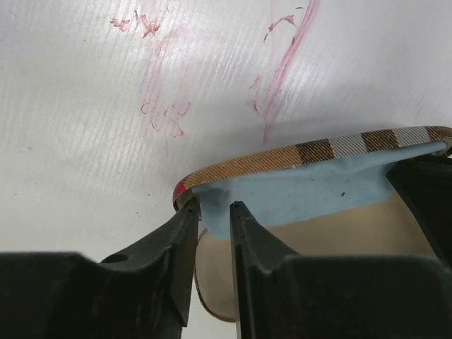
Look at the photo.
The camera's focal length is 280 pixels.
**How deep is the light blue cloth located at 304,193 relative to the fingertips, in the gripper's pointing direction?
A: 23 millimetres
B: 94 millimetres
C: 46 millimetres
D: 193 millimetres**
A

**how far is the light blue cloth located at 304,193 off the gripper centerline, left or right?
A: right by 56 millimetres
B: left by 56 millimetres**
A

